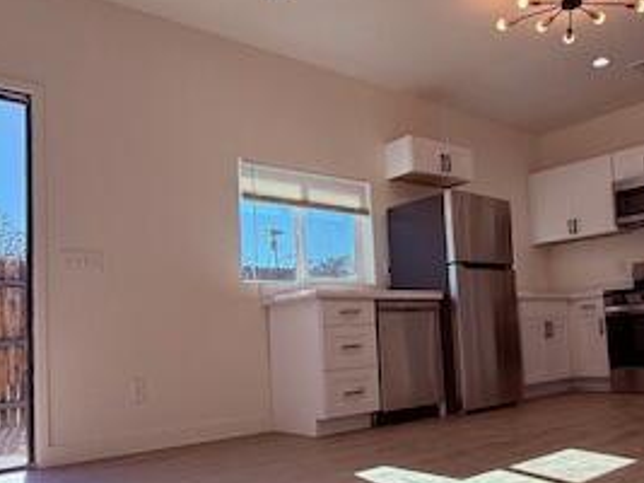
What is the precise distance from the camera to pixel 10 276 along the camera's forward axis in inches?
198

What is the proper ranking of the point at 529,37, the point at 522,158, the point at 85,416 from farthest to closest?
the point at 522,158, the point at 529,37, the point at 85,416

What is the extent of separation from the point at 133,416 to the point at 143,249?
95 centimetres

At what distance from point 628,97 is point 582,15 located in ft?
5.80

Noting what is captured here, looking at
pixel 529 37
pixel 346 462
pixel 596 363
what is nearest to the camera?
pixel 346 462

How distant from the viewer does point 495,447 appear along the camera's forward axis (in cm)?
285

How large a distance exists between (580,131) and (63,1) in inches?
180

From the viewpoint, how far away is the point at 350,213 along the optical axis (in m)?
4.86

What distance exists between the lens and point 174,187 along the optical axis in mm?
3951

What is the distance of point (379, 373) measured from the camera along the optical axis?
158 inches

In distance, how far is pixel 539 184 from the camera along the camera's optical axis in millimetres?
5947

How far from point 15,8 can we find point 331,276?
2.46 m

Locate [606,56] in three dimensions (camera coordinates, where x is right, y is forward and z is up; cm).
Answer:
(223, 461, 141)

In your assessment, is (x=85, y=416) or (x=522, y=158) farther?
(x=522, y=158)

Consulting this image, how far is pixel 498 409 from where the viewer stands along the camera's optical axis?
4455 millimetres

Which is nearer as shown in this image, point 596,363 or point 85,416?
point 85,416

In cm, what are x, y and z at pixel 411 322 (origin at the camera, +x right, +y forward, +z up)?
(67, 427, -59)

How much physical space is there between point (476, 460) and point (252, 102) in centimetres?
284

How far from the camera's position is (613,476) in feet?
6.82

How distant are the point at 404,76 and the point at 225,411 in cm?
289

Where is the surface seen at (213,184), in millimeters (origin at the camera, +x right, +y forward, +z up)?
(-639, 4111, 336)

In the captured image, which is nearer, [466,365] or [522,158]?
[466,365]

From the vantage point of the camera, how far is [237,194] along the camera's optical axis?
4.21m
